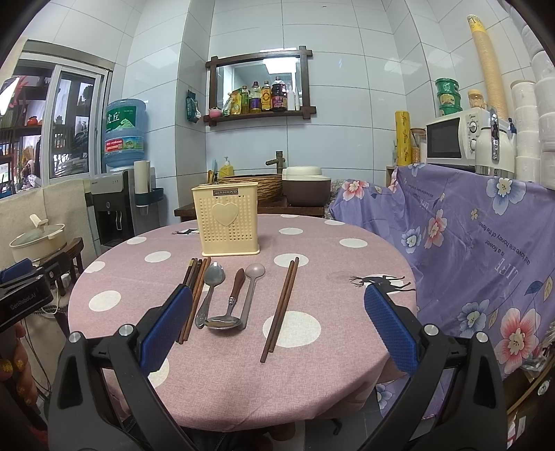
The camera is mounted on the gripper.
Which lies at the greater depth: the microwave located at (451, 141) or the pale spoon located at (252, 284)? the microwave
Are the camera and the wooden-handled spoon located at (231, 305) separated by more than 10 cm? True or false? true
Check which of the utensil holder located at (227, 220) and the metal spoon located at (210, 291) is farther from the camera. the utensil holder
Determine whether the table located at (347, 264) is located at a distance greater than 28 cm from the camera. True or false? true
